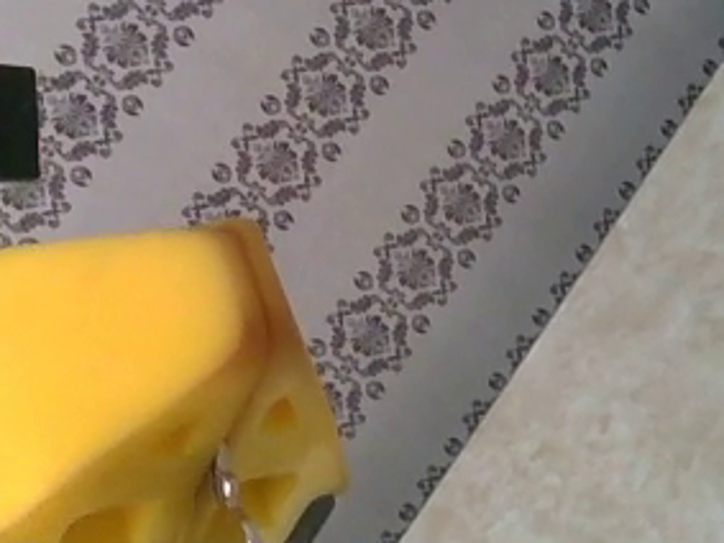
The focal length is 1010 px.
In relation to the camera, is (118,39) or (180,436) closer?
(180,436)

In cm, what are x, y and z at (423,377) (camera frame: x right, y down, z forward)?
(4.3, 7.8, 77.1)

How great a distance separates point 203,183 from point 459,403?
25.7cm

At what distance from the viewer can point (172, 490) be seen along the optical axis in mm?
104

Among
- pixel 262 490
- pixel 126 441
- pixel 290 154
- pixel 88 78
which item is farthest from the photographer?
pixel 290 154

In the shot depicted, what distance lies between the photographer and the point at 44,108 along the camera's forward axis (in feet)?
2.134

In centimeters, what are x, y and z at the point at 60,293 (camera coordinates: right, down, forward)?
(-3.1, 0.2, 10.0)

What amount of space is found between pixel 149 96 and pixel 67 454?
0.609 meters

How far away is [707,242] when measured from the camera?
638 mm

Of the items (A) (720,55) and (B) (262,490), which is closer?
(B) (262,490)

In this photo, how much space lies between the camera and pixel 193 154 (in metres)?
0.692

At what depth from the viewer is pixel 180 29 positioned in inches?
26.70

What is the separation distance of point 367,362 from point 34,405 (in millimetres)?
662

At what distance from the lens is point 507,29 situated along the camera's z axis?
766 mm

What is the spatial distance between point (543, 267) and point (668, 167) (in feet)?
0.411

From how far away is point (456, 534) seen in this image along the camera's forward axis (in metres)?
0.652

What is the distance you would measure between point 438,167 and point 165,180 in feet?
0.672

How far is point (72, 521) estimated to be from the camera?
0.317 ft

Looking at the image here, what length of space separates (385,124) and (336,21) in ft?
0.268

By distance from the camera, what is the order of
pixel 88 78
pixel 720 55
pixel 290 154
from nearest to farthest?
pixel 88 78
pixel 290 154
pixel 720 55

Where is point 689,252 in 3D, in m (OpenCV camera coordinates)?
(0.195, -0.013, 0.646)

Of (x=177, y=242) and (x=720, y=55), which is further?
(x=720, y=55)

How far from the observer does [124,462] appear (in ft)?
0.313
